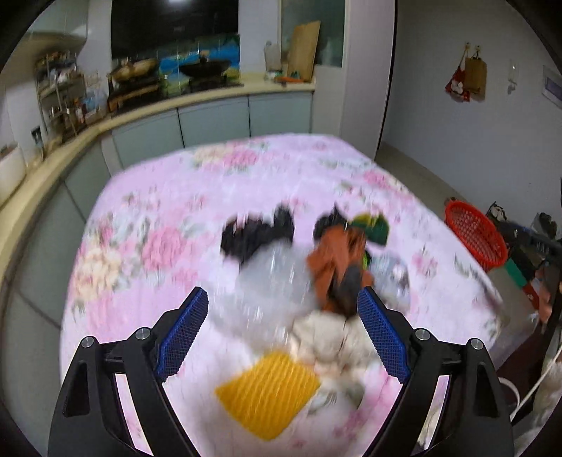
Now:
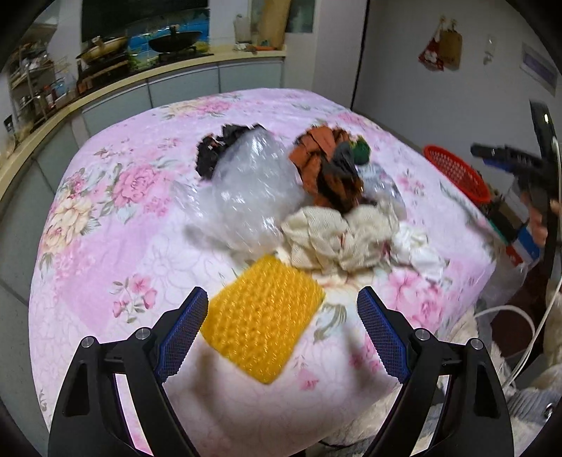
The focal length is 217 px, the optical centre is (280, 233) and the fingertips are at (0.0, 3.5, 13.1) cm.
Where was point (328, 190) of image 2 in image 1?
[336, 298]
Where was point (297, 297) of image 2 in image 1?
[299, 385]
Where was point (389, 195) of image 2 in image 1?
[395, 296]
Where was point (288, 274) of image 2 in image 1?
[294, 366]
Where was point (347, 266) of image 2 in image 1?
[343, 363]
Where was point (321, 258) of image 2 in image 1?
[322, 355]
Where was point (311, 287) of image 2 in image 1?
[312, 376]
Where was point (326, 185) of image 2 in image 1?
[335, 294]
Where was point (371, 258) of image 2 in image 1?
[366, 356]
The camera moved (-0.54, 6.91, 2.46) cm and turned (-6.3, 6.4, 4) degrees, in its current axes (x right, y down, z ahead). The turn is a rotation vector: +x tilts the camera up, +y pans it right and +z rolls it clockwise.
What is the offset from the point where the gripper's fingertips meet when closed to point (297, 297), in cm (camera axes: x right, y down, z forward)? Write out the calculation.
In image 1: (299, 385)
Lens distortion: too large to triangulate
Depth by eye: about 14.1 cm
Right of the camera = (x - centre x) * depth / focal length = (297 - 280) * 14.1 / 217 = 1.1 cm
Down from the camera = (y - centre y) * depth / focal length = (297 - 233) * 14.1 / 217 = 4.2 cm
From the fingertips = (right, down, depth) - fingertips = (1.1, 4.2, 14.1) - (0.0, 3.5, 13.1) = (1.1, 0.7, 1.0) cm
Would the fingertips close on that exact spot? maybe
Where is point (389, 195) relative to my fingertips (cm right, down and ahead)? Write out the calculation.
In image 1: (395, 296)
Lens distortion: too large to triangulate
Depth by eye: about 19.0 cm
Right of the camera: about 10.6 cm
Down from the camera: about -3.7 cm
From the fingertips = (right, down, depth) - fingertips = (10.6, -3.7, 19.0) - (0.0, 3.5, 13.1) = (10.6, -7.2, 5.9) cm
Would the fingertips close on that exact spot? no
